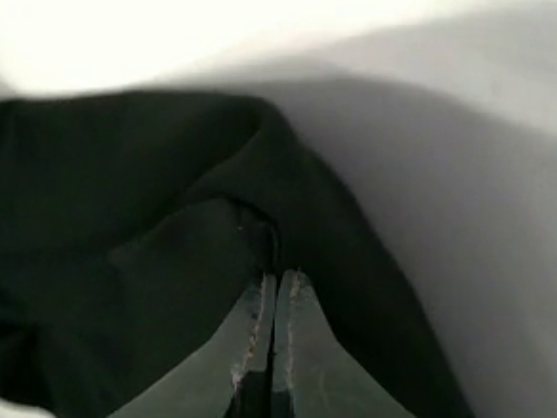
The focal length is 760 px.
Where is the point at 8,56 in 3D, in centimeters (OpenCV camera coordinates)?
(-11.9, -6.7, 33.5)

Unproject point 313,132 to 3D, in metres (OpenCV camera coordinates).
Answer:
(0.011, -0.024, 0.239)

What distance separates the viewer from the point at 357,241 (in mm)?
196

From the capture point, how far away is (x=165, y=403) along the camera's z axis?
86 millimetres

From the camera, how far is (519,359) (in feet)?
0.741

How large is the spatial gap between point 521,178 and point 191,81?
122mm

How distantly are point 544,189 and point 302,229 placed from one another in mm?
66

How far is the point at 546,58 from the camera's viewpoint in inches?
7.21

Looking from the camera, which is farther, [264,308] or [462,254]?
[462,254]

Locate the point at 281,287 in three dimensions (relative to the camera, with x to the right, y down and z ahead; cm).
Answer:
(0.1, 1.4, 13.8)

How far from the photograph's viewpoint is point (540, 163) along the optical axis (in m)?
0.196

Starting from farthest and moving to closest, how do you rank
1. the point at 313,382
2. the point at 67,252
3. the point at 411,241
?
the point at 67,252 → the point at 411,241 → the point at 313,382

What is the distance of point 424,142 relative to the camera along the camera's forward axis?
0.708 ft

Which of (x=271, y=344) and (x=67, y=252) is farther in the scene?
(x=67, y=252)

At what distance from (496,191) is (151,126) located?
116 millimetres

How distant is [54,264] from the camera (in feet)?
1.014

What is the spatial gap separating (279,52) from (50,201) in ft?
0.378

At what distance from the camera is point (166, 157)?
24.2 cm

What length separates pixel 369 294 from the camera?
0.191 meters

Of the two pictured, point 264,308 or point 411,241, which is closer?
point 264,308

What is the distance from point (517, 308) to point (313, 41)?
0.326 ft

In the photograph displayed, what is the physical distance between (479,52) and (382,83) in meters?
0.032

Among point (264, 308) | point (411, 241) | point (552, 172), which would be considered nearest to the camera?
point (264, 308)
